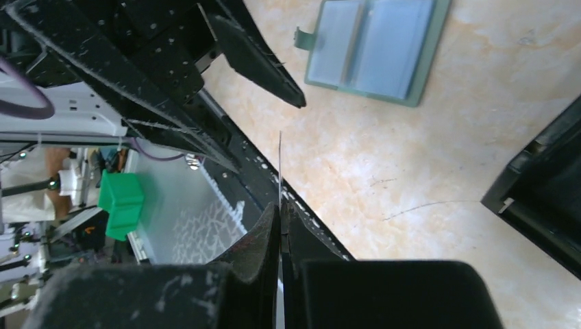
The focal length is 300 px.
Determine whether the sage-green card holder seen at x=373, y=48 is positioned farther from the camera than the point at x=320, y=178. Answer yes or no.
no
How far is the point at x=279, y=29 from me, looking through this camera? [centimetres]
roughly 42.6 centimetres
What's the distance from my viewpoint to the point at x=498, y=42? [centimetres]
roughly 24.4 centimetres
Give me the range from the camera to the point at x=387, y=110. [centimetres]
roughly 31.6 centimetres
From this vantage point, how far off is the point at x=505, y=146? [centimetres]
roughly 24.4 centimetres
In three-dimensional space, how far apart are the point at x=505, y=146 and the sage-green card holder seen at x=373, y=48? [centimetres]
roughly 16.3 centimetres
